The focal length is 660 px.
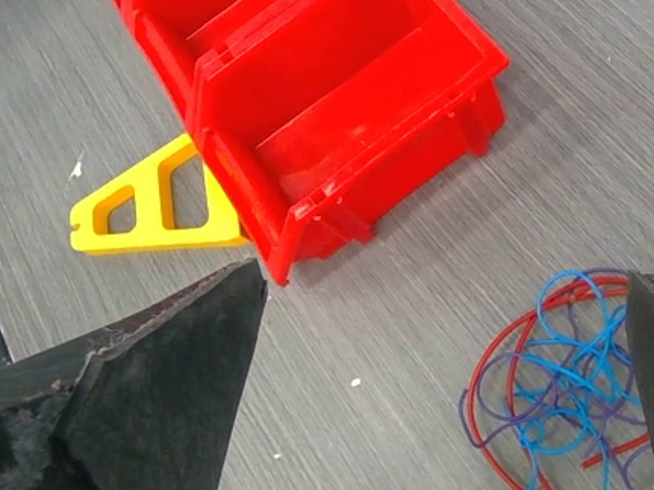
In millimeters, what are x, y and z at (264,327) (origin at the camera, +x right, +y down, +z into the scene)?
(-37, 51, 428)

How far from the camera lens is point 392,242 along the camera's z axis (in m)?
0.409

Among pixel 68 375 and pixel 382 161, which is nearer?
pixel 68 375

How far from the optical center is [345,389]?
1.295 feet

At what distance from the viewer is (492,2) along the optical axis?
16.96 inches

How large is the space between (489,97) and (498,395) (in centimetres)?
16.8

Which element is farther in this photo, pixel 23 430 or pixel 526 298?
pixel 526 298

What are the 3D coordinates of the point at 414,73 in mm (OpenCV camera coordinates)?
(59, -116, 434)

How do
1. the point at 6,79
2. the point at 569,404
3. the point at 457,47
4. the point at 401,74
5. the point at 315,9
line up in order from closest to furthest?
the point at 569,404, the point at 457,47, the point at 315,9, the point at 401,74, the point at 6,79

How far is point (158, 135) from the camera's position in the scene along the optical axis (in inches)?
20.04

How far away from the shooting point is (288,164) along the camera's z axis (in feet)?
1.484

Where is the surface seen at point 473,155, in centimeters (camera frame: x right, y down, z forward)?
(9.2, -5.6, 40.0)

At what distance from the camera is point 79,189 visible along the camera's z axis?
0.521 meters

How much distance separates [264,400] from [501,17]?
0.292 metres

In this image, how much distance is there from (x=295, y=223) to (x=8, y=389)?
10.52 inches

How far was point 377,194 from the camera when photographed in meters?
0.382

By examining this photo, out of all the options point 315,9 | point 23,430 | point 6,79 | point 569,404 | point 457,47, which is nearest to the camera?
point 23,430

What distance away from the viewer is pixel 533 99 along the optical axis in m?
0.398

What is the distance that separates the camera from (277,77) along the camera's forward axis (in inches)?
16.67

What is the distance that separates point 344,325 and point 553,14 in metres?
0.245

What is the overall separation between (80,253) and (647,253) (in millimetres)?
383

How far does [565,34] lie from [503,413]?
0.798ft

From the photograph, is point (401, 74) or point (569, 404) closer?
point (569, 404)
